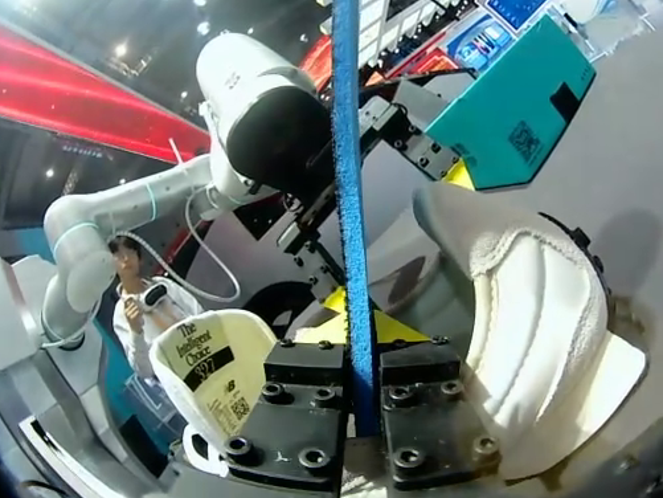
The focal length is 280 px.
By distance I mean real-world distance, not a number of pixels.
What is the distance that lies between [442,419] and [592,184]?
248 mm

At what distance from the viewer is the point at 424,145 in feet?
0.516

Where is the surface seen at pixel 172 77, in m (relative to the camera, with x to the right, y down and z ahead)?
(-3.488, -3.398, 4.398)

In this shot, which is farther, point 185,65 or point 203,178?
point 185,65

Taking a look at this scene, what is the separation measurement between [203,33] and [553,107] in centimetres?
626.2

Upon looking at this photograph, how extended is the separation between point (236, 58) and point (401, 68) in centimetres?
751.3

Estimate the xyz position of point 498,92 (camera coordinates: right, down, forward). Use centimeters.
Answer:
(20.5, -19.1, 26.2)

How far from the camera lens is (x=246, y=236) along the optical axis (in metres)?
2.754

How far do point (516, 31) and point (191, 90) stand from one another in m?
7.866

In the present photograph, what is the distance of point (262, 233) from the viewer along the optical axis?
274.4 cm

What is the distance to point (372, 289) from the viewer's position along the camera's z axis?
0.530 meters

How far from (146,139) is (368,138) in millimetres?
6532

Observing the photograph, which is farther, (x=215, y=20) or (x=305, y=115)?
(x=215, y=20)

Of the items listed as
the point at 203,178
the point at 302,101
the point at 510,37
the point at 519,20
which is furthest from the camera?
the point at 510,37

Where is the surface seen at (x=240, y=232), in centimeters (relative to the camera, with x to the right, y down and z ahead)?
(-93.1, -15.1, 275.6)

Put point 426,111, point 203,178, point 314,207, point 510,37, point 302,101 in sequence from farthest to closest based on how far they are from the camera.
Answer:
point 510,37 → point 426,111 → point 203,178 → point 314,207 → point 302,101

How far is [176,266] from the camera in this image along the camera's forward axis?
3.007 metres

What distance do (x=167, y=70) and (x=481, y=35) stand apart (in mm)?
7538

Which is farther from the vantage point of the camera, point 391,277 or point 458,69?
point 458,69

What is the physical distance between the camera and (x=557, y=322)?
2.52 inches

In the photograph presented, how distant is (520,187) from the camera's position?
298 mm

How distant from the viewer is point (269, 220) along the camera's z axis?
2.744 m

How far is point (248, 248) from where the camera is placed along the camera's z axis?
2761mm
